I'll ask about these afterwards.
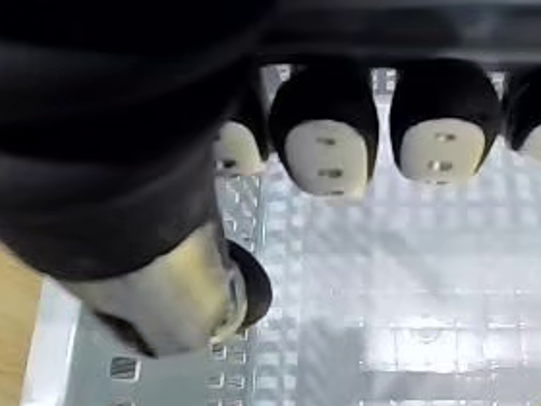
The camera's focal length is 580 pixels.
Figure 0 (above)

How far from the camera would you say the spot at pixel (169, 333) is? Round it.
Roughly 4 in.
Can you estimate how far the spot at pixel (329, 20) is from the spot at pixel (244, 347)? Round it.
Roughly 11 in.
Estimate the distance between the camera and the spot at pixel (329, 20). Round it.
Roughly 3 in.
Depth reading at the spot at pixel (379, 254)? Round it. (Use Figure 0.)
Roughly 14 in.
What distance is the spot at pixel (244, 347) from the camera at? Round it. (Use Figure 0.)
Roughly 14 in.
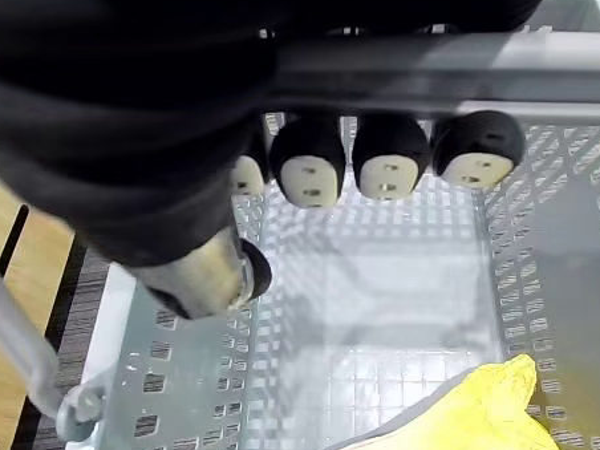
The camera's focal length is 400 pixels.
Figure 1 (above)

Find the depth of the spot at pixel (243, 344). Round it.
Roughly 13 in.
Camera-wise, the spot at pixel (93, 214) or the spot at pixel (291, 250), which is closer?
The spot at pixel (93, 214).
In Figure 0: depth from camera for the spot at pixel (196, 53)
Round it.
Roughly 2 in.
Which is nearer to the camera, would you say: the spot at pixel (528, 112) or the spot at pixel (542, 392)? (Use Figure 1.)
The spot at pixel (528, 112).
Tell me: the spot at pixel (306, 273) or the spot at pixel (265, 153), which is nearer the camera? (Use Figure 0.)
The spot at pixel (265, 153).
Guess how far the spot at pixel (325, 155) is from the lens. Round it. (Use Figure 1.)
Roughly 3 in.
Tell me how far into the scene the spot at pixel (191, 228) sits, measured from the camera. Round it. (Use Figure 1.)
Roughly 3 in.
